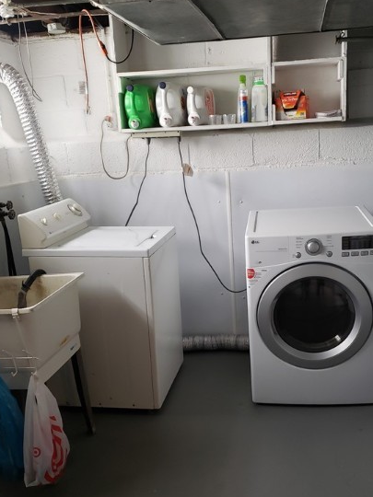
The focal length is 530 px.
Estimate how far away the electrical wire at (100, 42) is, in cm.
295.3
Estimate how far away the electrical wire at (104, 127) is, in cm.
339.1
